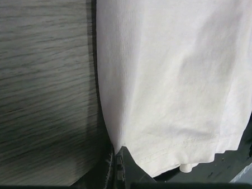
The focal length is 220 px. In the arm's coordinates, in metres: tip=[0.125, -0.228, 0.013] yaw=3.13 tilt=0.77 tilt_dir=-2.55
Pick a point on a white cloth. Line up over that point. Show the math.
White cloth: at (183, 71)
Where the gripper would land: (114, 148)
Error right in the picture: about 0.059 m
Error up in the picture: about 0.046 m
Picture right, in the arm's axes = (cos(yaw), sin(yaw)) = (cos(3.13), sin(3.13)) = (-1.000, 0.012)
Picture up, in the arm's axes = (-sin(yaw), cos(yaw)) = (-0.012, -1.000)
Move = error right * picture right + error up * picture up = 0.059 * (-1.000, 0.012) + 0.046 * (-0.012, -1.000) = (-0.060, -0.045) m
Goal = tip + move = (0.125, -0.228) + (-0.060, -0.045) = (0.065, -0.273) m
Length of the move = sqrt((-0.060)^2 + (-0.045)^2) = 0.075 m
Lined up to begin with (within 0.02 m)? 0.075 >= 0.02, so no
